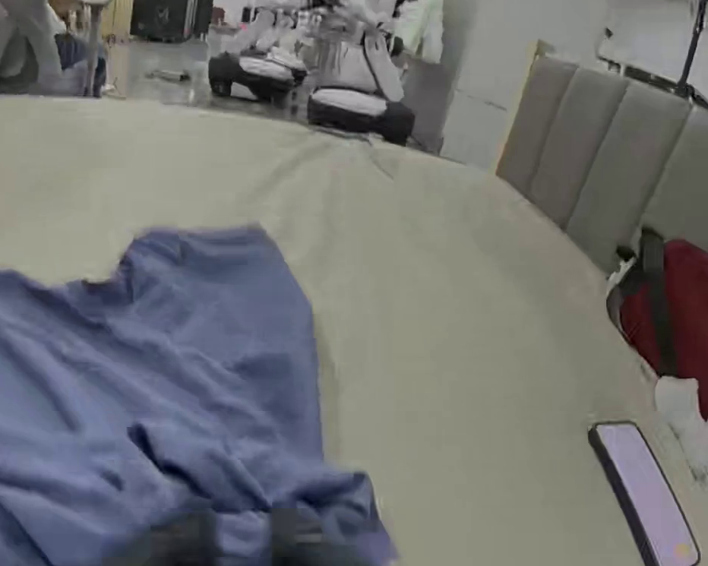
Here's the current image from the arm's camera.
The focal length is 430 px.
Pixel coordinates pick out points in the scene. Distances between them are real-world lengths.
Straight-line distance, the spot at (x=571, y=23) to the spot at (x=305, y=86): 2.25 m.
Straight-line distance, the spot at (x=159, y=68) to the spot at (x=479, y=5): 3.22 m.
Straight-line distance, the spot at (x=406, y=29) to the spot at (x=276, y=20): 1.09 m.
